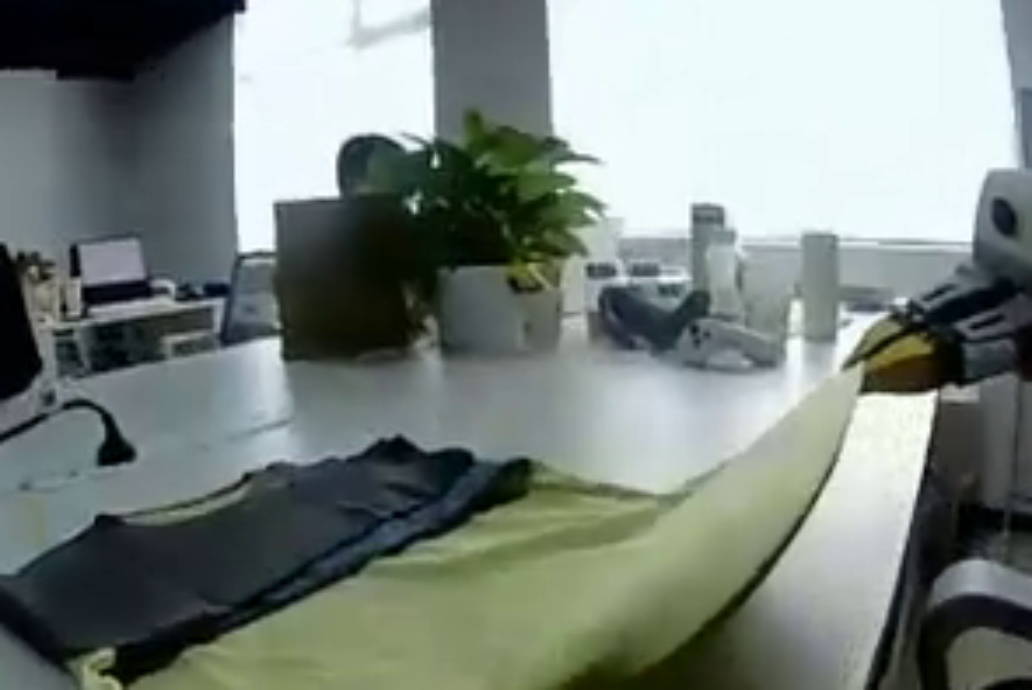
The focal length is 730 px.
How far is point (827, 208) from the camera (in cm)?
228.2
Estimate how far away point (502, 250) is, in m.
1.09
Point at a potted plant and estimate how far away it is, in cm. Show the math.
Position in the image: (498, 208)
Edges: (417, 269), (592, 196)
Apparent size = √((592 - 417)² + (269 - 196)²) = 190 px
Actual size ≈ 29.2 cm
Distance = focal length × actual size / apparent size = 730 × 29.2 / 190 = 112.2 cm
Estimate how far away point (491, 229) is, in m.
1.06
